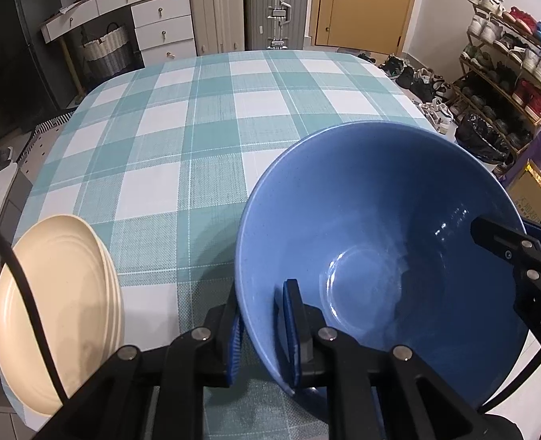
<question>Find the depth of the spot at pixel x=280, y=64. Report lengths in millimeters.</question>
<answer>around 427mm</answer>
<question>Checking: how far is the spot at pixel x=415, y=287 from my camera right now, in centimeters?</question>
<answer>around 15.9cm</answer>
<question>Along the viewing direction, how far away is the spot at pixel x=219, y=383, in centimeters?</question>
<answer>around 6.3cm</answer>
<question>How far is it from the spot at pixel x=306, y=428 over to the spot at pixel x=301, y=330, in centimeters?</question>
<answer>around 13.6cm</answer>
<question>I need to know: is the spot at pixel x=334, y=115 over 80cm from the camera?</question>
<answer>no</answer>
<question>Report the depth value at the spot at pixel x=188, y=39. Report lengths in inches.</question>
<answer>around 43.1in</answer>
